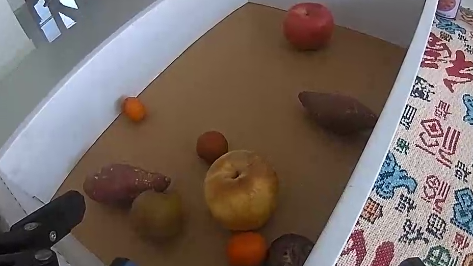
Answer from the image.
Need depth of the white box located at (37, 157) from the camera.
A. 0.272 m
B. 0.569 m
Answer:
A
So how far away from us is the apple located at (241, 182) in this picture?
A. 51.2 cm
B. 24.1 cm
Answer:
B
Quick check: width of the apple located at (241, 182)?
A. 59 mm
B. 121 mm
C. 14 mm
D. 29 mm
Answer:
A
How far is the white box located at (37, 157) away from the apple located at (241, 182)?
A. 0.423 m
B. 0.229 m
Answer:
B
